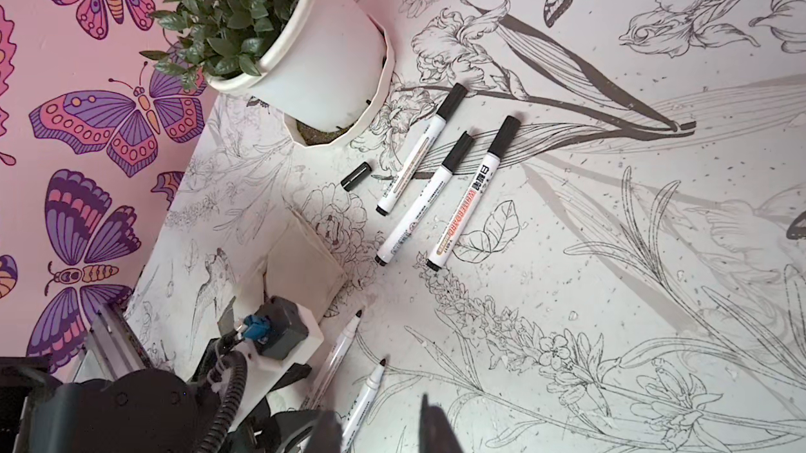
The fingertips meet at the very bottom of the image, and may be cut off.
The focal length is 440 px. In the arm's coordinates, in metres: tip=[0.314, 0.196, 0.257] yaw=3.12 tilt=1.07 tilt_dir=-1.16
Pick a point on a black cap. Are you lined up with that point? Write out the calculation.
Black cap: at (459, 92)
Where the gripper would land if lowered vertically: (612, 418)
Error right in the image ≈ -0.073 m
Error up in the image ≈ 0.257 m
Image right, in the arm's axes = (cos(yaw), sin(yaw)) = (cos(3.12), sin(3.12)) = (-1.000, 0.022)
Image up, in the arm's axes = (-sin(yaw), cos(yaw)) = (-0.022, -1.000)
Move = error right × image right + error up × image up = -0.073 × (-1.000, 0.022) + 0.257 × (-0.022, -1.000) = (0.067, -0.259) m
Target = tip + move = (0.314, 0.196) + (0.067, -0.259) = (0.381, -0.063) m
Length of the move = √(0.067² + (-0.259)²) = 0.268 m
Lined up (within 0.02 m)? 0.268 ≥ 0.02, so no
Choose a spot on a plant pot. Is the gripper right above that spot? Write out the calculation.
Plant pot: at (321, 65)
Where the gripper would land if lowered vertically: (612, 418)
Error right in the image ≈ -0.176 m
Error up in the image ≈ 0.287 m
Image right, in the arm's axes = (cos(yaw), sin(yaw)) = (cos(3.12), sin(3.12)) = (-1.000, 0.022)
Image up, in the arm's axes = (-sin(yaw), cos(yaw)) = (-0.022, -1.000)
Move = error right × image right + error up × image up = -0.176 × (-1.000, 0.022) + 0.287 × (-0.022, -1.000) = (0.170, -0.291) m
Target = tip + move = (0.314, 0.196) + (0.170, -0.291) = (0.484, -0.095) m
Length of the move = √(0.170² + (-0.291)²) = 0.337 m
Lined up (within 0.02 m)? 0.337 ≥ 0.02, so no
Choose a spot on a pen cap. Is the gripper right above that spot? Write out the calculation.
Pen cap: at (459, 151)
Where the gripper would land if lowered vertically: (612, 418)
Error right in the image ≈ -0.078 m
Error up in the image ≈ 0.199 m
Image right, in the arm's axes = (cos(yaw), sin(yaw)) = (cos(3.12), sin(3.12)) = (-1.000, 0.022)
Image up, in the arm's axes = (-sin(yaw), cos(yaw)) = (-0.022, -1.000)
Move = error right × image right + error up × image up = -0.078 × (-1.000, 0.022) + 0.199 × (-0.022, -1.000) = (0.074, -0.201) m
Target = tip + move = (0.314, 0.196) + (0.074, -0.201) = (0.388, -0.005) m
Length of the move = √(0.074² + (-0.201)²) = 0.214 m
Lined up (within 0.02 m)? 0.214 ≥ 0.02, so no
